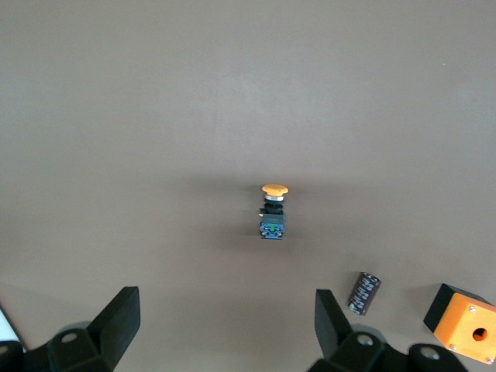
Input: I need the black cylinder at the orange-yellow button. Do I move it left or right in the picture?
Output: Left.
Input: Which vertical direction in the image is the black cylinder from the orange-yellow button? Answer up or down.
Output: Down.
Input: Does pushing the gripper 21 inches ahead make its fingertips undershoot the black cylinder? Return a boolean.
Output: False
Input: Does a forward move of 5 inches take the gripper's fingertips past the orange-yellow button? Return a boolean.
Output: False
